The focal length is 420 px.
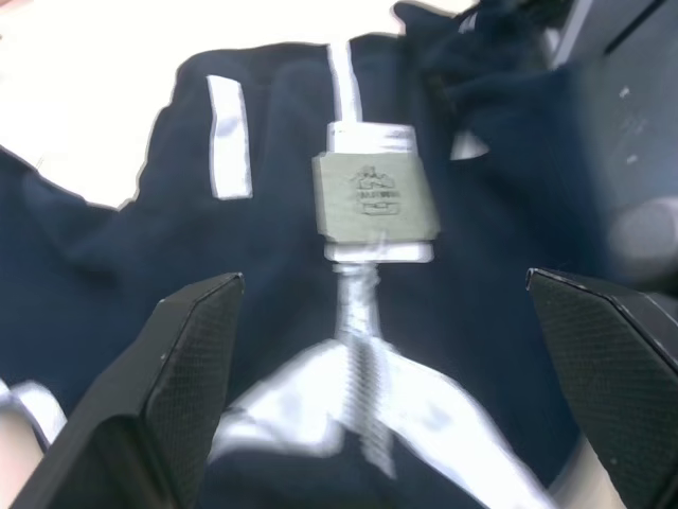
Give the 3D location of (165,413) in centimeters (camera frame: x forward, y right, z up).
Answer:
(6.1, -2.5, -2.3)

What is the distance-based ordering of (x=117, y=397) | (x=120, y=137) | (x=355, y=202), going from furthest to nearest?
(x=120, y=137), (x=355, y=202), (x=117, y=397)

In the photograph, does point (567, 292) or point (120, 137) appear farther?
point (120, 137)

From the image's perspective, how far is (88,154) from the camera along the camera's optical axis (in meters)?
0.30

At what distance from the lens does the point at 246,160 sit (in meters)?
0.26

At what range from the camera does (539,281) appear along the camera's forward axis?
0.10 m

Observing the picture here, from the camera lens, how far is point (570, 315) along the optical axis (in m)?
0.09

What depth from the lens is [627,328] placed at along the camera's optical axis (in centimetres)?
6.8

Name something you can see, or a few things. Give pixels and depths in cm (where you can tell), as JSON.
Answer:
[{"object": "zipper", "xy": [360, 319]}, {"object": "tag", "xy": [373, 197], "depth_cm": 23.2}]

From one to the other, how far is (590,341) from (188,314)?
7.4cm

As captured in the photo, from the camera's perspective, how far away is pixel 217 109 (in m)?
0.28

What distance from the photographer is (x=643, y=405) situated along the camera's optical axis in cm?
6.4

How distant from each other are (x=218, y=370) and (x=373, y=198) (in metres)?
0.16

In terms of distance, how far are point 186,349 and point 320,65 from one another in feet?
0.96

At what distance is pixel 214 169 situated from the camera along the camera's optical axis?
25.8cm

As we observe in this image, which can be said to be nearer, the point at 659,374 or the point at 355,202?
the point at 659,374

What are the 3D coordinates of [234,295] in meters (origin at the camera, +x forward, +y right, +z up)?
(0.095, -0.024, -0.009)

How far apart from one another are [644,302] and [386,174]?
18.2cm
